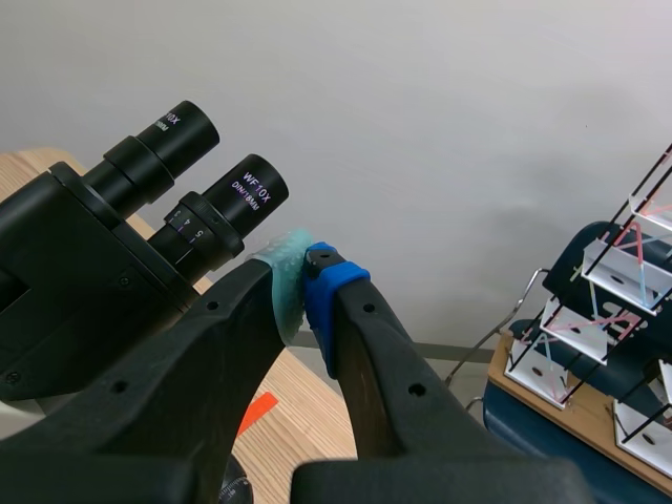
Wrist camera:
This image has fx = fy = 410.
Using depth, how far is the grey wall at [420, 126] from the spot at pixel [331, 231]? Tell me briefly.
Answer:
I'd say 0.413 m.
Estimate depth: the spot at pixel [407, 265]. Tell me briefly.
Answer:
Its depth is about 1.365 m.
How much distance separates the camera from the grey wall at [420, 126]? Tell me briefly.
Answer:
Close to 1.064 m.
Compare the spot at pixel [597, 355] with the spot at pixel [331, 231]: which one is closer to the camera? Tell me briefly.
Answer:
The spot at pixel [597, 355] is closer to the camera.
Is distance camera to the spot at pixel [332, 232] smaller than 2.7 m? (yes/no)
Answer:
Yes.
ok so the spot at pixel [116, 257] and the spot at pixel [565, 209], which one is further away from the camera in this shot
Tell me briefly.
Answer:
The spot at pixel [565, 209].
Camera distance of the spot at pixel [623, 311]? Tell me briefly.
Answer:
0.872 m from the camera.
